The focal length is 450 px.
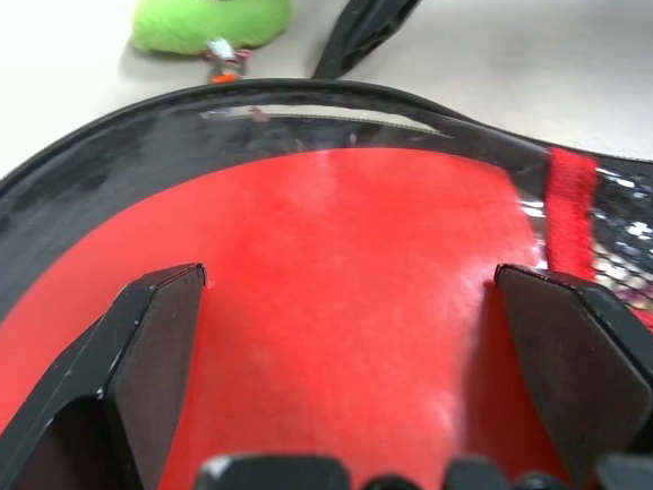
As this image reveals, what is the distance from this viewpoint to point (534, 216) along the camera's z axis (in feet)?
0.371

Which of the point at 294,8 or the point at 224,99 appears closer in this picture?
the point at 224,99

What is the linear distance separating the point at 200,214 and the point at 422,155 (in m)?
0.063

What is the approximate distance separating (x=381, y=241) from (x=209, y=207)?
0.048m

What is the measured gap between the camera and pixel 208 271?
0.111 metres

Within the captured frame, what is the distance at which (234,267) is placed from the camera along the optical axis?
0.365ft

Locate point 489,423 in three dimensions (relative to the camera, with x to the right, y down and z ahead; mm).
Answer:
(32, 36, 89)

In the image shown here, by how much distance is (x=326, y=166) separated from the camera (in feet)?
0.415

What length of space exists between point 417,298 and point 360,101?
0.207 feet

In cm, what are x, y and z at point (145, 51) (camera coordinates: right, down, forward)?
(-7.9, -8.5, 18.9)

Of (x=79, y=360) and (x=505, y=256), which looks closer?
(x=79, y=360)

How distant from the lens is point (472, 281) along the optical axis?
10.9cm

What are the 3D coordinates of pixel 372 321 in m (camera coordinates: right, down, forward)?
(0.011, 0.018, 0.103)

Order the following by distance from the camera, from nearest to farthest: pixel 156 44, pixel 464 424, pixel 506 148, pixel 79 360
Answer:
pixel 79 360
pixel 464 424
pixel 506 148
pixel 156 44

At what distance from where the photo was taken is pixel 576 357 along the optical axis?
0.240 feet

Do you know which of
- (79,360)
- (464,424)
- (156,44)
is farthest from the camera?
(156,44)

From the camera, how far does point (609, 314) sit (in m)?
0.069

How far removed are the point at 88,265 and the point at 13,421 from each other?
6.5 cm

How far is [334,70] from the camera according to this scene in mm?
163

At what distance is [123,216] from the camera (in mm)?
121

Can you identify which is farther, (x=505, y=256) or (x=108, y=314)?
(x=505, y=256)

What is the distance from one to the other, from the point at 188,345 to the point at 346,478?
0.053 m

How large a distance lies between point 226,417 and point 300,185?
63 mm
